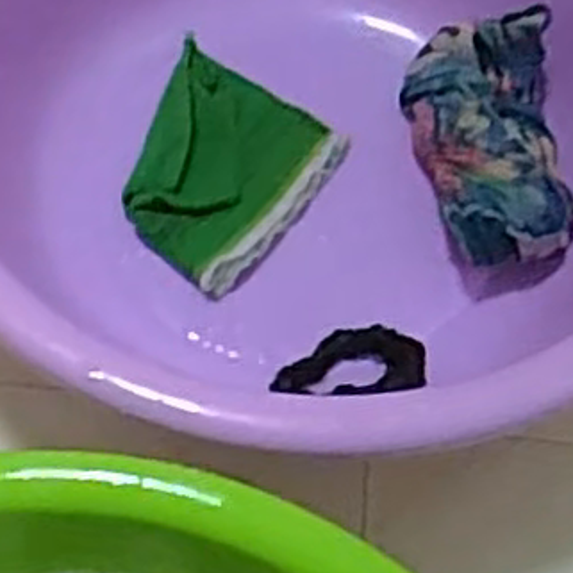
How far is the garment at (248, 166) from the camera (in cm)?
72.9
